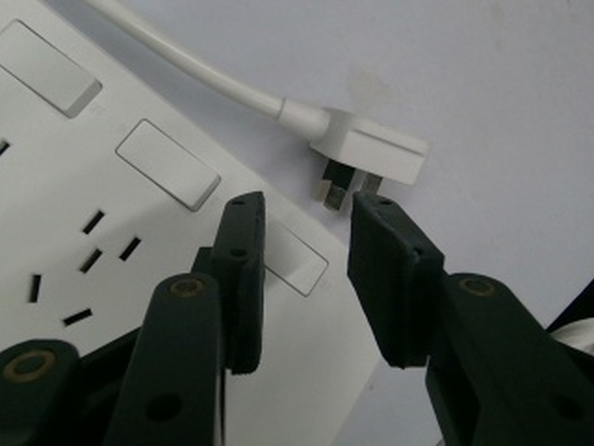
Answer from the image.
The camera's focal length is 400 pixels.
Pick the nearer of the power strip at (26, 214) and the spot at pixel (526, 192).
the power strip at (26, 214)

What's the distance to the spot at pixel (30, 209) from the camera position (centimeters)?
10.8 cm

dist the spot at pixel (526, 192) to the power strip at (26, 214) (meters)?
0.203 m

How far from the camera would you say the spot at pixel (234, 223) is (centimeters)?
8.8 cm

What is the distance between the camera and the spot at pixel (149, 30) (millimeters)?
128 mm

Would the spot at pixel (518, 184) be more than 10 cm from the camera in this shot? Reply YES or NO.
YES

